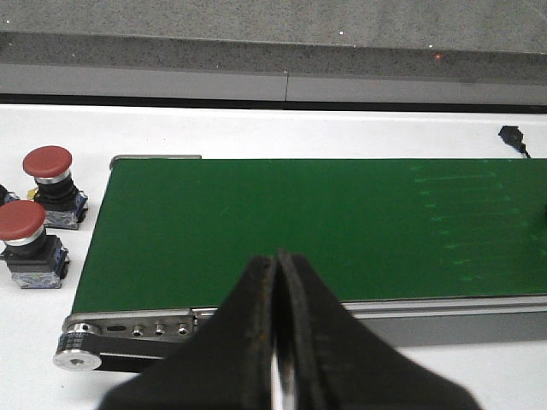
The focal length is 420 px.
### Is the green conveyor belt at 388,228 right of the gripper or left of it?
right

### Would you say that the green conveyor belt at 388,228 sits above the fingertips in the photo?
yes

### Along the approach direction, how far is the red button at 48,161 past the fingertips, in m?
0.249

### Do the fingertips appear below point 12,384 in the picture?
no

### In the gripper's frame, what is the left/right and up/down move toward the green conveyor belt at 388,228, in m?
0.096 right / 0.079 down

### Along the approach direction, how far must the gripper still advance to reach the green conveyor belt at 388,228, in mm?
211

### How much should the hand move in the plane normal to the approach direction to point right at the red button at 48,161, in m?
0.187 left / 0.033 down

